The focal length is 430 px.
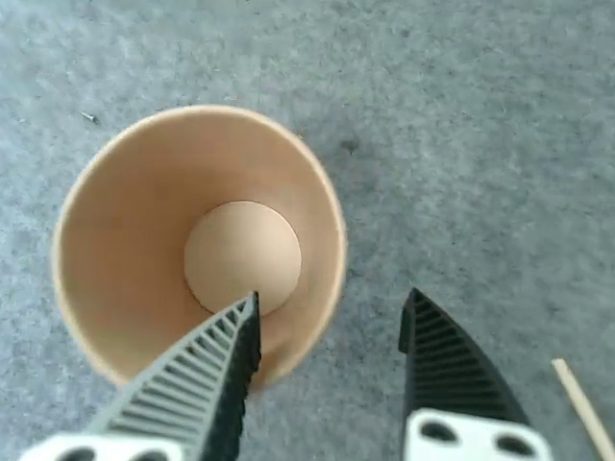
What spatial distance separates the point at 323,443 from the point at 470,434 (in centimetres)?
11.5

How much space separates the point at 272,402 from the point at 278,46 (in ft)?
0.531

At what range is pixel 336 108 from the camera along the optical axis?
0.663 feet

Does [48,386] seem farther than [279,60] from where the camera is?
No

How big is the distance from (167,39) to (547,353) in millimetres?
222

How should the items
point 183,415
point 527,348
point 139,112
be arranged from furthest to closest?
point 139,112 > point 527,348 > point 183,415

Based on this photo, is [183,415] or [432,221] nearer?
[183,415]

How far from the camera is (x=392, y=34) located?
20.9 cm

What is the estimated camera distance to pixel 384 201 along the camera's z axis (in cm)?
19.3

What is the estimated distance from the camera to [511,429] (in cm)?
7.6

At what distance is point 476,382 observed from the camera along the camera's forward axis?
91 mm

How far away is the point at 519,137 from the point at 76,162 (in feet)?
0.667

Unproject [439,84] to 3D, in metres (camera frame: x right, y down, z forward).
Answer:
(0.062, -0.069, 0.203)

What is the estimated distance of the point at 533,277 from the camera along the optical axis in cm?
18.6

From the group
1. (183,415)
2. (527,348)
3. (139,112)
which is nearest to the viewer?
(183,415)

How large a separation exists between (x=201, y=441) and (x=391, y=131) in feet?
0.523

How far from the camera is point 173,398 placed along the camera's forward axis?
8.5 cm

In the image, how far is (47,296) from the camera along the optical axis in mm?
189

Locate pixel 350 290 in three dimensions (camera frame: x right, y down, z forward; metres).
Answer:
(0.019, 0.025, 0.186)

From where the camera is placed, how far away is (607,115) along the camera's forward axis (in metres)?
0.199

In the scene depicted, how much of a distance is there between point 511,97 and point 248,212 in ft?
0.433

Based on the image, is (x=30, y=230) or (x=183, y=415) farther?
(x=30, y=230)

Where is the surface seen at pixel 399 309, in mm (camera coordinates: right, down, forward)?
(39, 33, 184)
